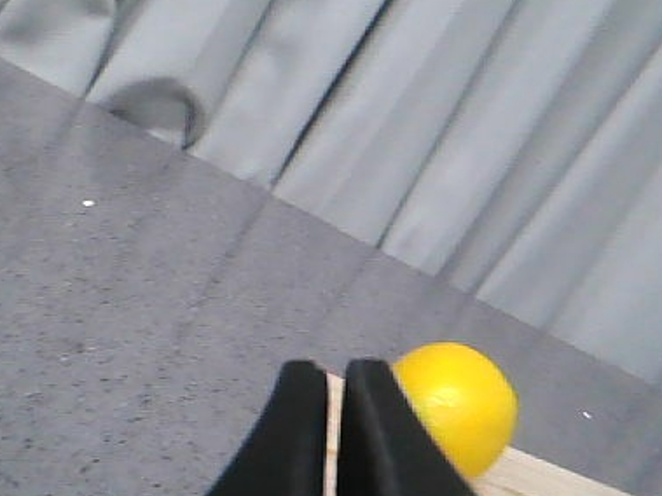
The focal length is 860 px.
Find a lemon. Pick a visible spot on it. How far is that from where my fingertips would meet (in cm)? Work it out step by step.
Where the fingertips would meet: at (335, 420), depth ≈ 11.6 cm
Lemon: at (463, 399), depth ≈ 39.5 cm
Ahead = object depth - fingertip depth = 39.5 - 11.6 = 27.9 cm
Right of the fingertips ≈ 5.8 cm
Down from the fingertips ≈ 6.9 cm
Straight-line distance = sqrt(ahead^2 + right^2 + down^2) = sqrt(27.9^2 + 5.8^2 + 6.9^2) = 29.3 cm
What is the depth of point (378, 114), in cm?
76.1
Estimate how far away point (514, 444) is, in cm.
57.9
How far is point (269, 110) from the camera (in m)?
0.757
